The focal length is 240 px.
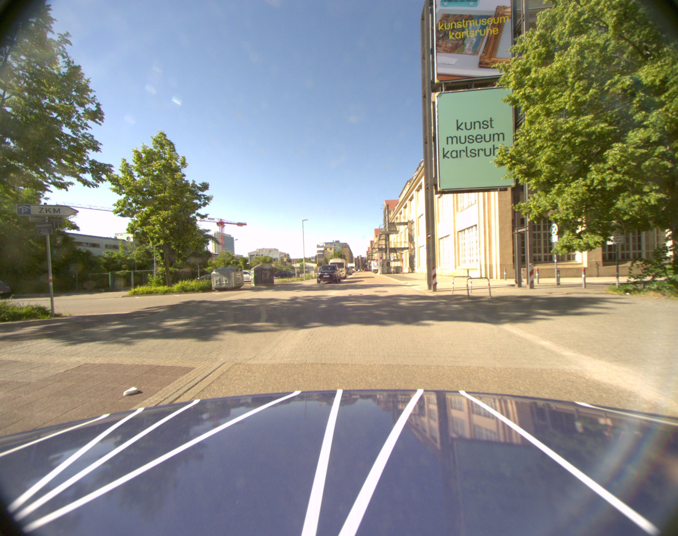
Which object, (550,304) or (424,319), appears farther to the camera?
(550,304)

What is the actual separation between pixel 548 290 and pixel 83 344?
683 inches

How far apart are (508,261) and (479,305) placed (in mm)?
11421

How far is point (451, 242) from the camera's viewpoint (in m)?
25.2

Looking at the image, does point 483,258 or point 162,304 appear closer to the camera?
point 162,304

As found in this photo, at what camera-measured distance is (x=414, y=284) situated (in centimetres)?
1868

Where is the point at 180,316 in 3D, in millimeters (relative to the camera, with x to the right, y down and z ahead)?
(-5356, 1527, 7994)

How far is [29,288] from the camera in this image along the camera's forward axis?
69.8ft

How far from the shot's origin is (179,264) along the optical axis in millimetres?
43263

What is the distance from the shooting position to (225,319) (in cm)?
741

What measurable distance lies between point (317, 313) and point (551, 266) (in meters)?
19.1

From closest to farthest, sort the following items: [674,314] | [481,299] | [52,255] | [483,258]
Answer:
[674,314]
[481,299]
[483,258]
[52,255]

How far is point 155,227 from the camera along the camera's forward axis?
14485 mm

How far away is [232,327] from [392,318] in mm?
4700

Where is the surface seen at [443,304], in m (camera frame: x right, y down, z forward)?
(4.35, 1.42, 10.07)

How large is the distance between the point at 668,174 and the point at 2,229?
41.8m

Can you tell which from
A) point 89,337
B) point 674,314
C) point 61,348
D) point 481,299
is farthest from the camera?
point 481,299

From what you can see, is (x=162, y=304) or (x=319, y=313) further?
(x=162, y=304)

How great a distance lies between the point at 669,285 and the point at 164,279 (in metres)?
28.2

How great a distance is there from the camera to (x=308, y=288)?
1752cm

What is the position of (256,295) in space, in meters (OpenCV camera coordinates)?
(-4.74, 1.39, 13.51)

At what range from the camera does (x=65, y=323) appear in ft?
24.4

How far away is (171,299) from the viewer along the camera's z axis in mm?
13135
